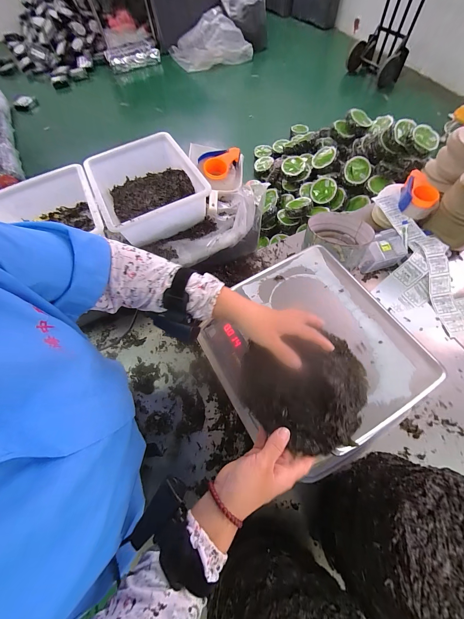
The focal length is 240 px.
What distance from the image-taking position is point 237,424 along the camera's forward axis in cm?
63.1

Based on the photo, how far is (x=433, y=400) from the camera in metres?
0.63

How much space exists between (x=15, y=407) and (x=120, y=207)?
26.02 inches

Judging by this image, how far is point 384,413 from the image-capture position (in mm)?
358

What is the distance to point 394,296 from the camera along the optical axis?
771 mm

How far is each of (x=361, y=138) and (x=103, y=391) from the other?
2057 millimetres

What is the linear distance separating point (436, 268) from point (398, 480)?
68.5 cm

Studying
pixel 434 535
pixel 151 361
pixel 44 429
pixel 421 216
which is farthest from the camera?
pixel 421 216

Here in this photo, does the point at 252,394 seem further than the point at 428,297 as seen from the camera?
No

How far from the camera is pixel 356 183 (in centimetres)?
153.8

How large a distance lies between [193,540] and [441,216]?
1051 millimetres

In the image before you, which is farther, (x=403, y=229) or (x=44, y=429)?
(x=403, y=229)

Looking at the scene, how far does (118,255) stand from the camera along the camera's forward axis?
0.32 m

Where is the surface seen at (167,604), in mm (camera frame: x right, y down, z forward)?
(-59, 272, 221)

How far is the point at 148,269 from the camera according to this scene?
32.8cm

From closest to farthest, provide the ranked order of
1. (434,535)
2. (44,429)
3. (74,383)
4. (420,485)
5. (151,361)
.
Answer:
(44,429)
(74,383)
(434,535)
(420,485)
(151,361)

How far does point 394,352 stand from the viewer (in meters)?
0.41

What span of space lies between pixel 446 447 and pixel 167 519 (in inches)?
27.07

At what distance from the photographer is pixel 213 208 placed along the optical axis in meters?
0.72

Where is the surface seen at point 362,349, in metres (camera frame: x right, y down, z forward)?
(0.222, 0.068, 0.406)

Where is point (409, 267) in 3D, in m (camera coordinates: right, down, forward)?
(0.562, -0.132, 0.759)

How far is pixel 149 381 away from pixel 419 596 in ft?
2.05

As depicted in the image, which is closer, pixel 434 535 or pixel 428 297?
pixel 434 535
